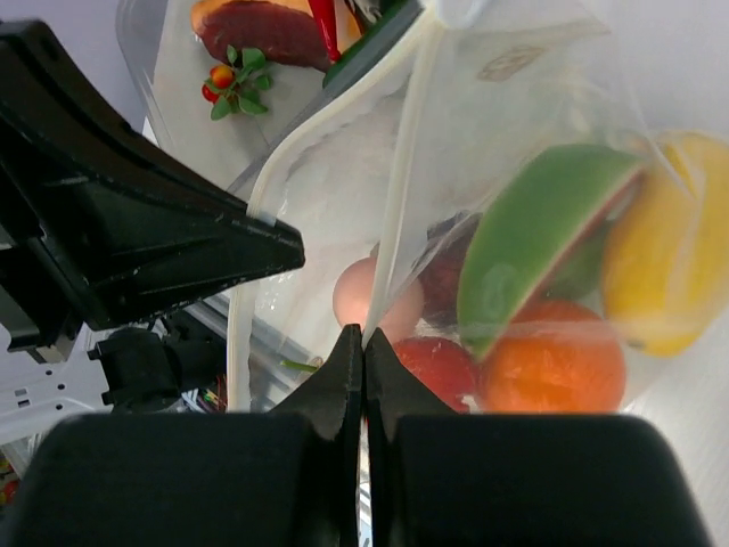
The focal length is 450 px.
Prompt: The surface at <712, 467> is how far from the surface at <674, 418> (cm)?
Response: 3.7 cm.

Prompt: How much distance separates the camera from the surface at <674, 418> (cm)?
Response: 31.4 cm.

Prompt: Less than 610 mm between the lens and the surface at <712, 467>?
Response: Yes.

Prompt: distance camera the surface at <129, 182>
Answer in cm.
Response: 14.8 cm.

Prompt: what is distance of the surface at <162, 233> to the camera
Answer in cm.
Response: 16.5 cm.

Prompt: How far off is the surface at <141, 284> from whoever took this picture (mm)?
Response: 177 mm.

